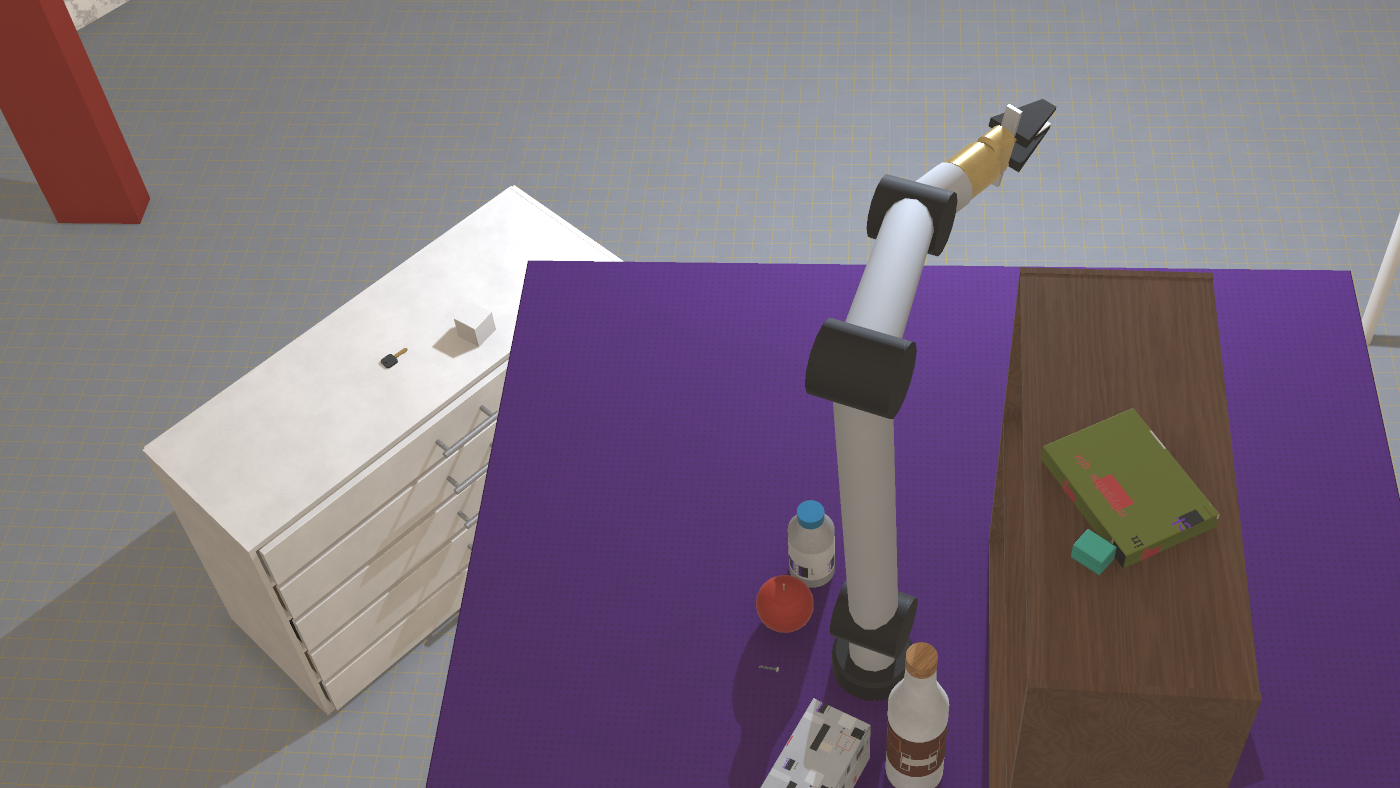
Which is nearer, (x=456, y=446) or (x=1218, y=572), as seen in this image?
(x=1218, y=572)

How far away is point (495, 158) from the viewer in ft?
11.99

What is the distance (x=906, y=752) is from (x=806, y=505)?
30.3 cm

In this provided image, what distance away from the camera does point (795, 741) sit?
5.709 ft

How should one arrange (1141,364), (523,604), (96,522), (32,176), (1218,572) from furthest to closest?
(32,176)
(96,522)
(523,604)
(1141,364)
(1218,572)

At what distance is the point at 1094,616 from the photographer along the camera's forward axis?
1.37 meters

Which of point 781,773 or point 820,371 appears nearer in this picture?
point 820,371

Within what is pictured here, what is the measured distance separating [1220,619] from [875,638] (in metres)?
0.47

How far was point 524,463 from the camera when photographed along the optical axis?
2.08m

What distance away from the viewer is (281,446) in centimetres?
257.3

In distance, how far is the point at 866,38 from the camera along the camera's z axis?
150.47 inches

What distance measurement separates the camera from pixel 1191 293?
1577 millimetres

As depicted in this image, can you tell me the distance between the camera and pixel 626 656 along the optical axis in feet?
6.24

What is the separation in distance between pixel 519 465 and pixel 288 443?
637 mm

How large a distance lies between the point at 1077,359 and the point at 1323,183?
2155mm

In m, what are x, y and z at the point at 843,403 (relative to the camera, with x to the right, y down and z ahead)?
(0.118, 0.008, 1.407)

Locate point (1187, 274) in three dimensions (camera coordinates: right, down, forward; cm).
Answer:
(45.3, -11.1, 159.1)
